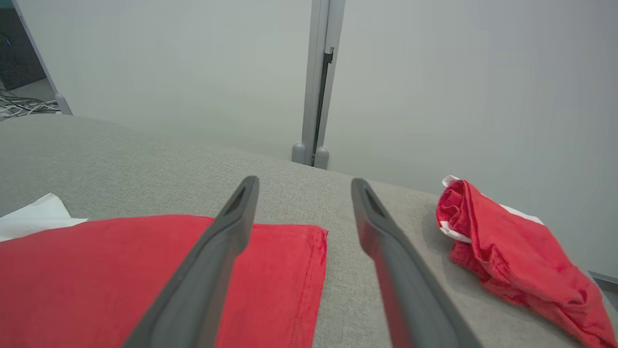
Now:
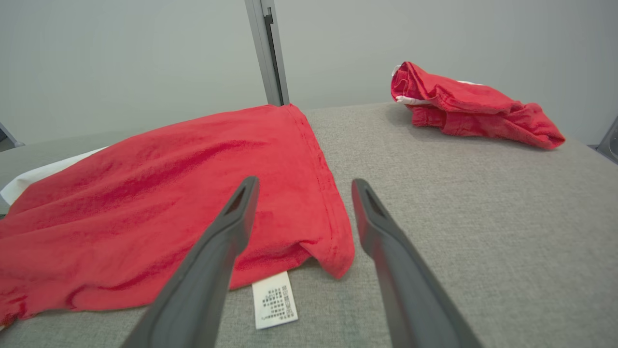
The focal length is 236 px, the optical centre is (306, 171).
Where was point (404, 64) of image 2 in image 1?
[462, 182]
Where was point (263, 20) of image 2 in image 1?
[322, 57]
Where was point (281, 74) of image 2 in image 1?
[324, 113]
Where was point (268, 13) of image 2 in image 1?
[330, 52]
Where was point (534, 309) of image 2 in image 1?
out of view
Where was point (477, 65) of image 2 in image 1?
[534, 166]
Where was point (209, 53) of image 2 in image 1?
[259, 73]
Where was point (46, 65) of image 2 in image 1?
[102, 36]
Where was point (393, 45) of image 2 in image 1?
[449, 120]
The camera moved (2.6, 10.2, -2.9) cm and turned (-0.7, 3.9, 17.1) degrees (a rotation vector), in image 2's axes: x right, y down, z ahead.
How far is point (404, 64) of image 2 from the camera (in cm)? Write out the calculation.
In image 1: (462, 182)
Lens distortion: small
Corrected for the turn = (462, 182) rotated by (0.7, -3.9, -17.1) degrees = (436, 137)
Shift in y = 137 - 64 = 73 px
Pixels from centre = 137 - 171 = -34 px
Depth = (focal length * move down - pixels from centre * move ahead) / shift = (236 * 10.2 - (-34) * (-2.9)) / 73 = (2407.2 - 98.6) / 73 = 2308.6 / 73 = 31.6 cm
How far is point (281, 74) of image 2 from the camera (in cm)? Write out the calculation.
In image 1: (324, 113)
Lens distortion: small
Corrected for the turn = (324, 113) rotated by (0.7, -3.9, -17.1) degrees = (290, 110)
Shift in y = 110 - 74 = 36 px
Pixels from centre = 110 - 171 = -61 px
Depth = (focal length * move down - pixels from centre * move ahead) / shift = (236 * 10.2 - (-61) * (-2.9)) / 36 = (2407.2 - 176.9) / 36 = 2230.3 / 36 = 62.0 cm
